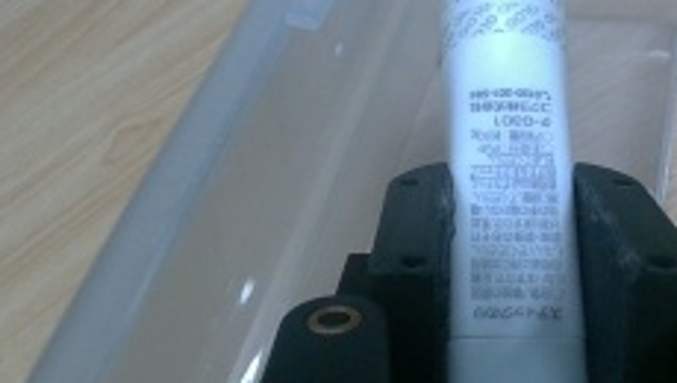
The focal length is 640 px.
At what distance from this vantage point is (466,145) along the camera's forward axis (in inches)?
3.87

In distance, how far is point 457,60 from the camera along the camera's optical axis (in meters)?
0.11

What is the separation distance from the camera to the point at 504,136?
0.10 meters

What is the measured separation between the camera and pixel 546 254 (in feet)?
0.29

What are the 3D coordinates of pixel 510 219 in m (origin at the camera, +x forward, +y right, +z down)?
(0.093, 0.026, 0.004)

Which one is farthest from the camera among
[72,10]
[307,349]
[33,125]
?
[72,10]

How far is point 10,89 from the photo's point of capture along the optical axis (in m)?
0.25

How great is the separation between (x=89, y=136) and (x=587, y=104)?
0.16 meters

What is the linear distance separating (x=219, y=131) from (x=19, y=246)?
0.16 meters

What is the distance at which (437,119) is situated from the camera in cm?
17.5

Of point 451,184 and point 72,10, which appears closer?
point 451,184

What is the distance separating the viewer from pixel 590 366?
84 mm

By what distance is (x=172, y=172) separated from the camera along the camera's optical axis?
72mm

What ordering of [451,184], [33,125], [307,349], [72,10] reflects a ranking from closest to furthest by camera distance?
1. [307,349]
2. [451,184]
3. [33,125]
4. [72,10]

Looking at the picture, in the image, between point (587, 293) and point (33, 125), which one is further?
point (33, 125)

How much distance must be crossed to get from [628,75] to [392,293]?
0.12 meters

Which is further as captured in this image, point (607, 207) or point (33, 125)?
point (33, 125)

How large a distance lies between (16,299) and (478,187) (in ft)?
0.49

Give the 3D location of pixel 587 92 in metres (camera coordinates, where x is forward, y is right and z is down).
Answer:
(0.163, 0.066, -0.026)

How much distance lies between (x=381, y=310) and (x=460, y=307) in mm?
19

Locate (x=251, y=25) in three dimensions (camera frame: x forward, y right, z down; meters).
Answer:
(0.082, -0.010, -0.020)

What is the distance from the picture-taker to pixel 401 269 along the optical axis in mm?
76
